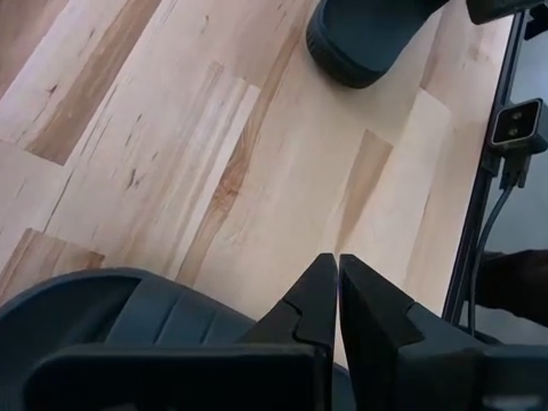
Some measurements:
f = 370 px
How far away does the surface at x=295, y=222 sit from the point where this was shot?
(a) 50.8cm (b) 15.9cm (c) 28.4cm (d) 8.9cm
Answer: c
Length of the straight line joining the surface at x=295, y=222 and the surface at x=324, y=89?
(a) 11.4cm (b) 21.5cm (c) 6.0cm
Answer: a
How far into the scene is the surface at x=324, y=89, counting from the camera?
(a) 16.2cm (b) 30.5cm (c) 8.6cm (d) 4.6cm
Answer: b
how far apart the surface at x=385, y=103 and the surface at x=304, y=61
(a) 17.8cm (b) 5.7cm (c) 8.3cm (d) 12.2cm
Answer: c
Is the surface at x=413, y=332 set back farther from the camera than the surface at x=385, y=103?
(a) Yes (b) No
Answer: b
